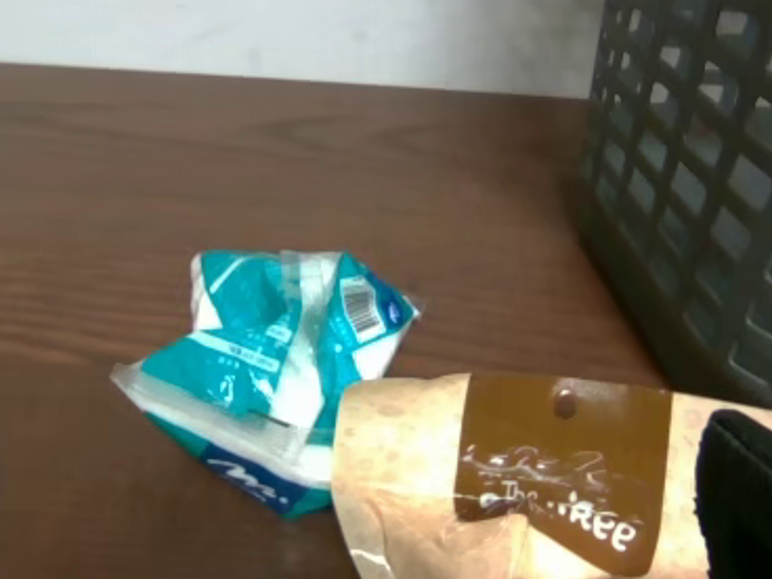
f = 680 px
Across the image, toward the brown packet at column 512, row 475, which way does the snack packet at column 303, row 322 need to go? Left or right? right
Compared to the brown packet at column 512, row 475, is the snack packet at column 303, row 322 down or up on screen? up
